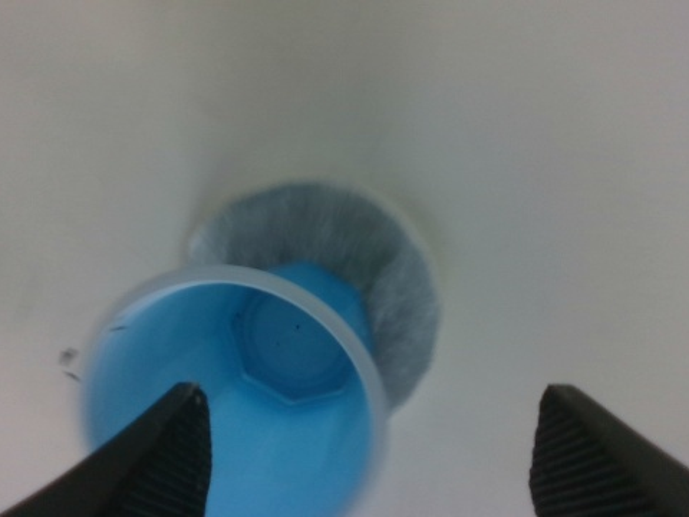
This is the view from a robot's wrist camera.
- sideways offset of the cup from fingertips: Left: 3.9 cm.
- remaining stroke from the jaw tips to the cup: 8.9 cm.
